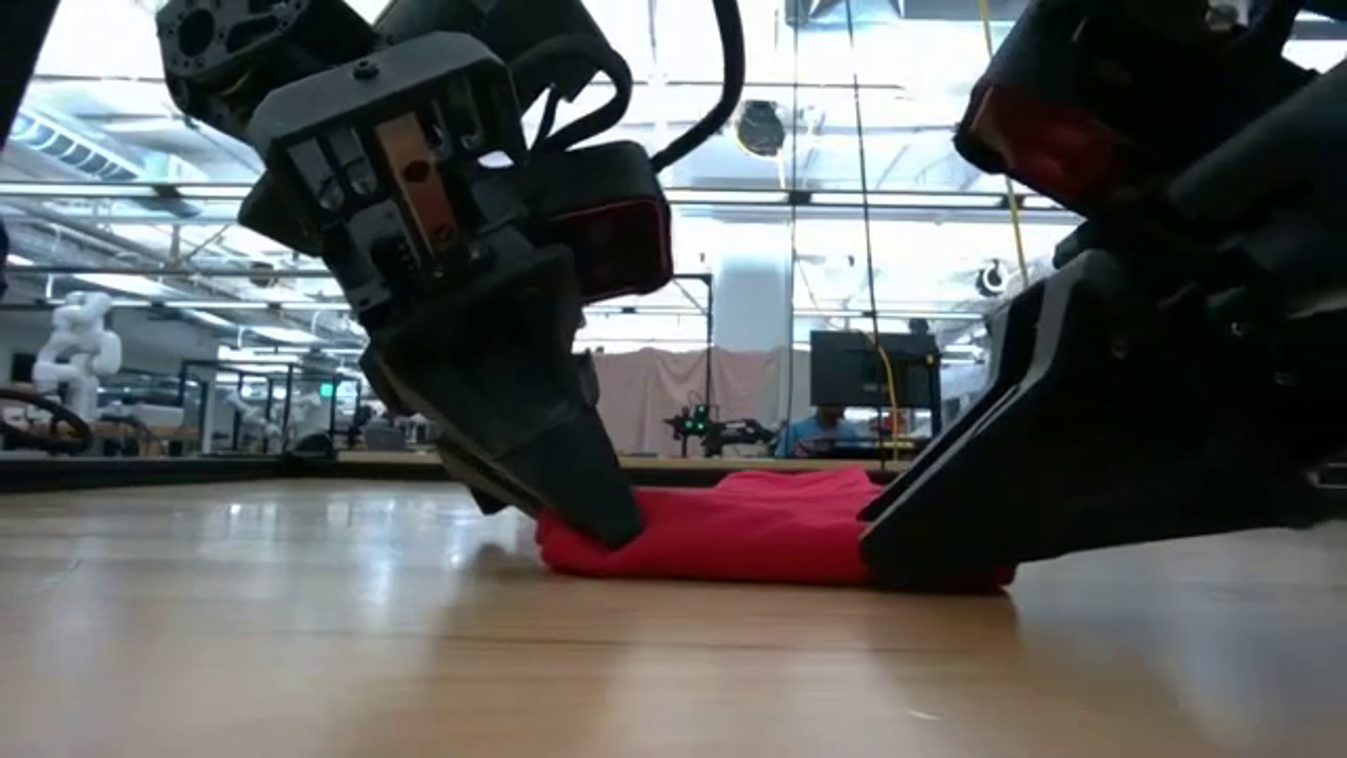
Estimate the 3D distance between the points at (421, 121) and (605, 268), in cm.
9.2
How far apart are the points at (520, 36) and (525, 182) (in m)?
0.058
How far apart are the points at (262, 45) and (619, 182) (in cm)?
14.0
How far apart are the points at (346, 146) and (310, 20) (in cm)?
12.0
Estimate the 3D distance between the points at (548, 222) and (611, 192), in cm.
2.3
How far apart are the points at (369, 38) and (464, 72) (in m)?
0.023
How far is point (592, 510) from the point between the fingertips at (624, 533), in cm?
1.3
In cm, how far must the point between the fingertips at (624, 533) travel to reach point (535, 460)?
3.0
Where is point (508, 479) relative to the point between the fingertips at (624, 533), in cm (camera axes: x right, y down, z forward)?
-3.5, -1.1, 2.1
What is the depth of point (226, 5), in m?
0.252
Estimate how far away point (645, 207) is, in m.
0.232
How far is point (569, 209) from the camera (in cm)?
22.3
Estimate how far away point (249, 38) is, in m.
0.246
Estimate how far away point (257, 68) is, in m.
0.261
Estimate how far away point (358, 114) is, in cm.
14.1
